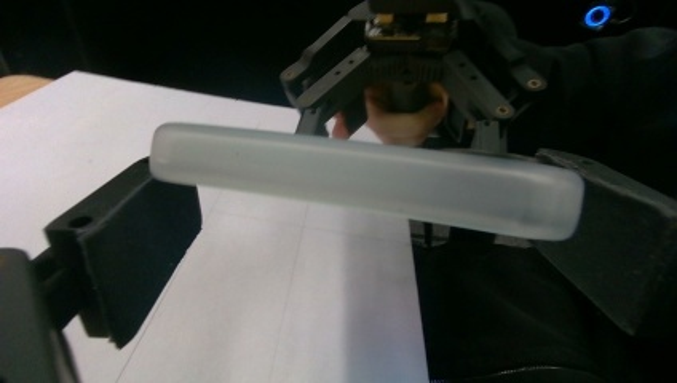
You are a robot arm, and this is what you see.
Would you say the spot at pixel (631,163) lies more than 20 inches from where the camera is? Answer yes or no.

No.

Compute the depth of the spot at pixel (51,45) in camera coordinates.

36.2 inches.

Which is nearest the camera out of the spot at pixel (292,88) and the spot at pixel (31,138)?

The spot at pixel (292,88).

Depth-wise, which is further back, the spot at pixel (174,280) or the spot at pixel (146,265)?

The spot at pixel (174,280).

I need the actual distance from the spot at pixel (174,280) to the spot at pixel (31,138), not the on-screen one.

10.8 inches.

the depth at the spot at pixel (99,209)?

2.5 inches.

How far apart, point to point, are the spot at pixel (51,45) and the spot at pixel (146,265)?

46.8 inches.

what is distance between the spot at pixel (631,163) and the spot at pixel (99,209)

15.4 inches.

